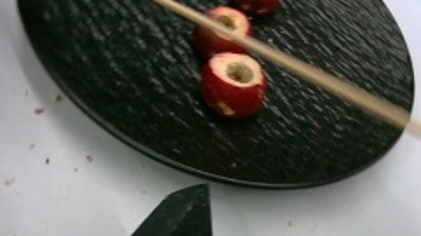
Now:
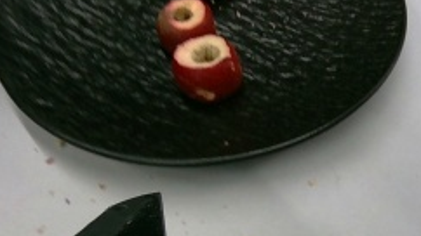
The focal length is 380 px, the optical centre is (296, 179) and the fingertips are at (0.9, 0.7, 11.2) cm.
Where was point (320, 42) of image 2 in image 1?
[335, 98]
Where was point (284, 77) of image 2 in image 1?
[296, 118]
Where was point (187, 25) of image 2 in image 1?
[225, 34]
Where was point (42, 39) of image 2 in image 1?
out of view
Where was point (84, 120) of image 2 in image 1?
[98, 88]
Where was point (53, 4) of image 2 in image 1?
out of view
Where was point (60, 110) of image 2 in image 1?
[75, 68]
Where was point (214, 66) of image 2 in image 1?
[245, 88]
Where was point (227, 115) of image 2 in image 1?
[237, 135]
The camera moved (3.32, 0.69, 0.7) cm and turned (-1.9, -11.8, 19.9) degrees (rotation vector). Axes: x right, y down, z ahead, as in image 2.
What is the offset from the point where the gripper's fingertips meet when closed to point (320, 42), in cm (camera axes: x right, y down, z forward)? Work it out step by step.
Match in image 1: (335, 98)
Lens distortion: small
Without the rotation = (335, 98) rotated by (1.9, 11.8, -19.9) degrees = (382, 59)
Shift in x = 382 − 320 = 62 px
Pixels from centre = 382 − 296 = 86 px
Depth = (focal length × move right − pixels from centre × move ahead) / shift = (380 × 3.32 − 86 × 0.7) / 62 = (1261.6 − 60.2) / 62 = 1201.4 / 62 = 19.4 cm
Right of the camera = (x − centre x) × depth / focal length = (320 − 296) × 19.4 / 380 = 1.2 cm
Down from the camera = (y − centre y) × depth / focal length = (42 − 179) × 19.4 / 380 = -7.0 cm
From the fingertips = (right, down, depth) − fingertips = (1.2, -7.0, 19.4) − (0.9, 0.7, 11.2) = (0.3, -7.7, 8.2) cm
Would the fingertips close on that exact spot? no
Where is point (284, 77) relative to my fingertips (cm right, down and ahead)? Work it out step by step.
Match in image 1: (296, 118)
Lens distortion: small
Without the rotation = (296, 118) rotated by (1.9, 11.8, -19.9) degrees = (350, 94)
Shift in x = 350 − 284 = 66 px
Pixels from centre = 350 − 296 = 54 px
Depth = (focal length × move right − pixels from centre × move ahead) / shift = (380 × 3.32 − 54 × 0.7) / 66 = (1261.6 − 37.8) / 66 = 1223.8 / 66 = 18.5 cm
Right of the camera = (x − centre x) × depth / focal length = (284 − 296) × 18.5 / 380 = -0.6 cm
Down from the camera = (y − centre y) × depth / focal length = (77 − 179) × 18.5 / 380 = -5.0 cm
From the fingertips = (right, down, depth) − fingertips = (-0.6, -5.0, 18.5) − (0.9, 0.7, 11.2) = (-1.5, -5.7, 7.3) cm
Would the fingertips close on that exact spot? no
